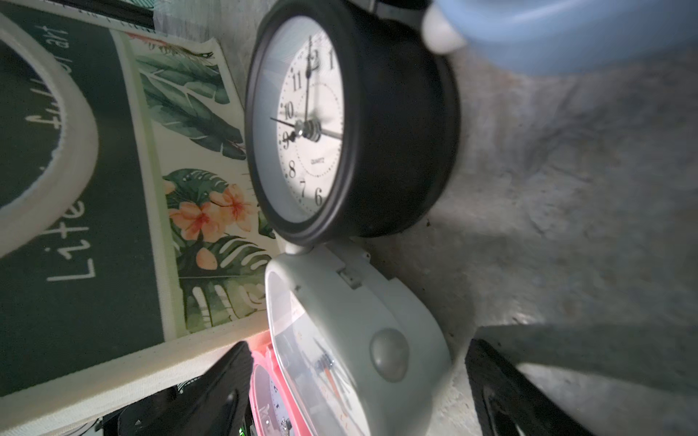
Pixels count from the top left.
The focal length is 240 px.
Give the depth of the white alarm clock at (355, 331) relative to the camera.
1) 8.2 centimetres 2) 13.3 centimetres 3) 5.0 centimetres
Answer: 1)
how far apart the white alarm clock at (355, 331) and the canvas bag at (197, 131)
1) 38.0 centimetres 2) 19.7 centimetres 3) 140.3 centimetres 4) 73.0 centimetres
Answer: 2)
Check if the spot at pixel (347, 124) is closer to camera than the canvas bag at (197, 131).
1) No 2) Yes
Answer: 2)
what's the real distance the spot at pixel (434, 245) to the spot at pixel (199, 396)
1) 9.2 centimetres 2) 15.7 centimetres 3) 26.7 centimetres
Answer: 1)
What's the camera's distance to the spot at pixel (434, 245)?
1) 10.3 centimetres 2) 21.7 centimetres
Answer: 1)
Depth of the spot at pixel (80, 314) from the viewer?
1) 12.0 centimetres 2) 36.7 centimetres 3) 21.0 centimetres 4) 64.4 centimetres
Answer: 1)
The spot at pixel (199, 396) is less than 5 centimetres from camera, true?
1) No 2) Yes
Answer: 1)
